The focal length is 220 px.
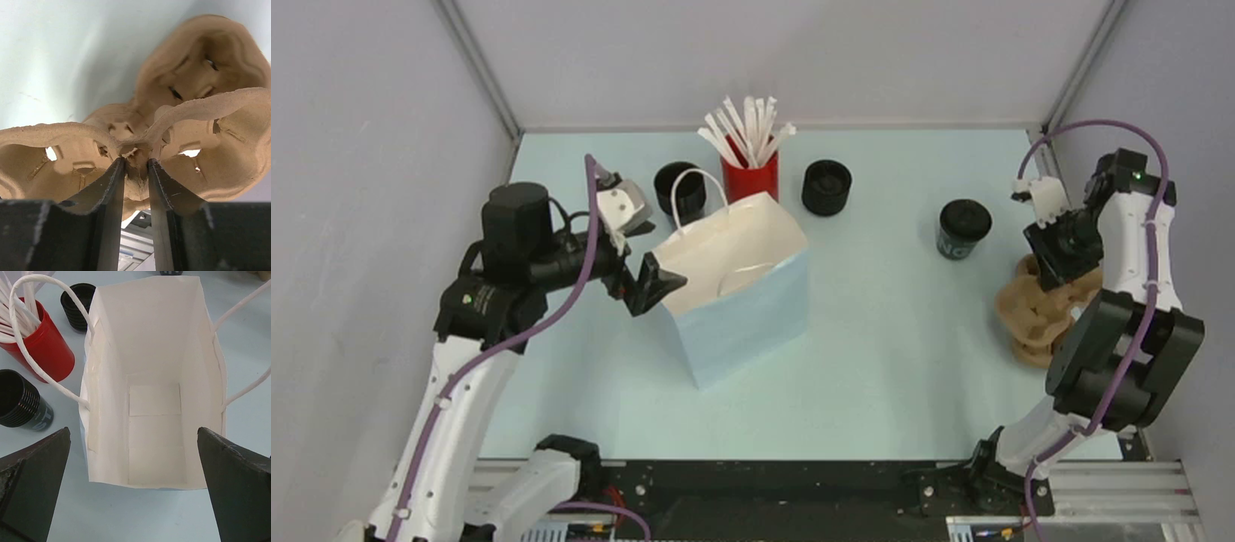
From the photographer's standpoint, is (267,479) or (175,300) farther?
(175,300)

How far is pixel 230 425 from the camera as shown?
443 millimetres

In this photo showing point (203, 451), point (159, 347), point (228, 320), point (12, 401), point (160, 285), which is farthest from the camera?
point (228, 320)

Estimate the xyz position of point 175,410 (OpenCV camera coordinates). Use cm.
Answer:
(8.3, 0.8, 46.4)

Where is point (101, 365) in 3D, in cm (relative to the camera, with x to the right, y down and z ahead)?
(-4.1, -5.1, 27.1)

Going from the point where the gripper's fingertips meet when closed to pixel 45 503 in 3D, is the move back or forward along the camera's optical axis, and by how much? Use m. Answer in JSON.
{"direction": "back", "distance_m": 0.040}

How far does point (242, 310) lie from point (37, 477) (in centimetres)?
59.5

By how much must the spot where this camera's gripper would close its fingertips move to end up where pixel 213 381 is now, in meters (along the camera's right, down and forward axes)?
(0.082, -0.044, 0.076)

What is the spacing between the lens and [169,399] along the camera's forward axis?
0.473 meters

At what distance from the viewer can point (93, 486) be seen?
0.426 m

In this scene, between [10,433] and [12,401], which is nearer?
[12,401]

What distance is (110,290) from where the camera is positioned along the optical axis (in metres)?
0.248

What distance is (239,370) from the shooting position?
1.582 feet

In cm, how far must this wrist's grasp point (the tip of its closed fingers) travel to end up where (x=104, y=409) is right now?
12.8

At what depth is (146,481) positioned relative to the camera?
41.9 cm

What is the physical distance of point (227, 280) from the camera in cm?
57.0

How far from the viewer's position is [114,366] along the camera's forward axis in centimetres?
34.6

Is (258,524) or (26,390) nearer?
(258,524)

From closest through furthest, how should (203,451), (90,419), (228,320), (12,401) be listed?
1. (203,451)
2. (90,419)
3. (12,401)
4. (228,320)

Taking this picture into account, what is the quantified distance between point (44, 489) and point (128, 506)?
0.335 metres

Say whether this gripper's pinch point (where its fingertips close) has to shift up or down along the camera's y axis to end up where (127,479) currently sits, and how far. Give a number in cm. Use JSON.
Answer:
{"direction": "down", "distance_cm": 12.0}

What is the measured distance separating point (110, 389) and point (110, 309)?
4.17 inches

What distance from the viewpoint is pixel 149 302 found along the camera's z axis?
0.268m

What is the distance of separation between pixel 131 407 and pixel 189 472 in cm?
17.4

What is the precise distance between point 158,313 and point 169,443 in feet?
0.830

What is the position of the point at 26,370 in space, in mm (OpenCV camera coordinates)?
(-264, -87, 530)

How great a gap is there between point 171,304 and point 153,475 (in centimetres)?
29.9
